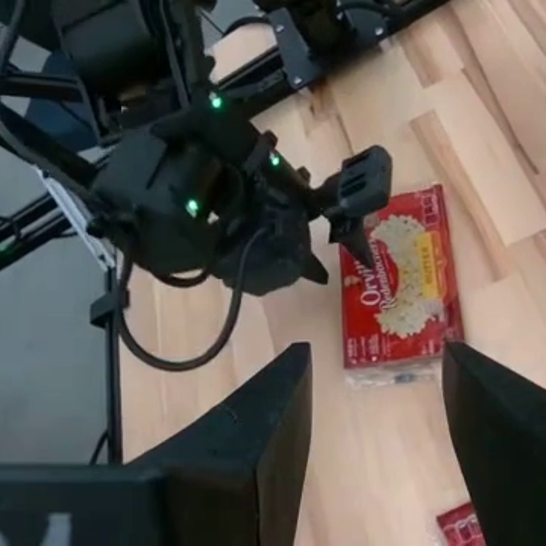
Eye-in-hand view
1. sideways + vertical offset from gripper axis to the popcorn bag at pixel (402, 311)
right by 1.7 inches and down by 4.6 inches
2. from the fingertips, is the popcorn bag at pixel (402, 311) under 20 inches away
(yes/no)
yes
